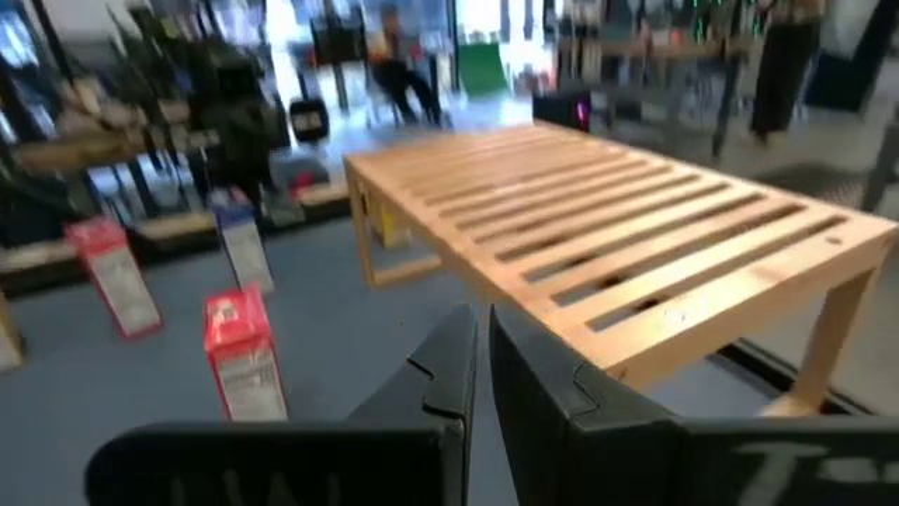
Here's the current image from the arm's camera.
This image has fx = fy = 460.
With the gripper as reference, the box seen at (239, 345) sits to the left.
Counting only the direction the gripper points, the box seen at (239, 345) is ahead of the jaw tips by 14.9 centimetres.
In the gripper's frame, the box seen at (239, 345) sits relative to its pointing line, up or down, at 10.0 centimetres down.
